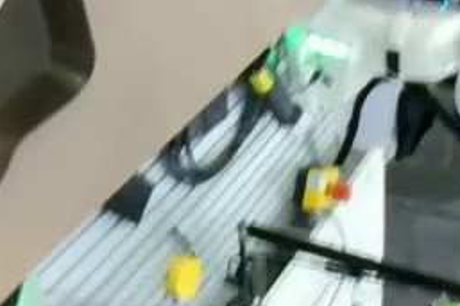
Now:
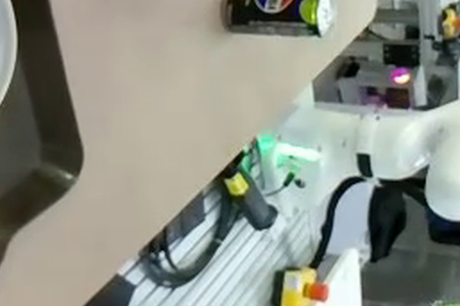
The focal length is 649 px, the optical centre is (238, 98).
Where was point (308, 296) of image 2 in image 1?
[330, 195]
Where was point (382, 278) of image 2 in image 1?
[407, 173]
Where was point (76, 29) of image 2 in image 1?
out of view
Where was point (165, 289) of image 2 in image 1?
[185, 186]
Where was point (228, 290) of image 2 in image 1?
[250, 187]
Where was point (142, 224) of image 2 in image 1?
[159, 126]
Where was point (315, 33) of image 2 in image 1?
out of view
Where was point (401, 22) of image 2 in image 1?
out of view
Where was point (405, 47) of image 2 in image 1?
out of view
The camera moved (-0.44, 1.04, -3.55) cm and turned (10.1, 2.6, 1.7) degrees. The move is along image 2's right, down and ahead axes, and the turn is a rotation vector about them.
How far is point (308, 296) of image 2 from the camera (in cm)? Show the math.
Same point in image 1: (330, 195)
Lens distortion: too large to triangulate
Estimated depth ~ 135.2 cm
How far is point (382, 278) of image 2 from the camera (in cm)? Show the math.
Same point in image 1: (407, 173)
Lens distortion: too large to triangulate
Estimated depth ~ 411.2 cm
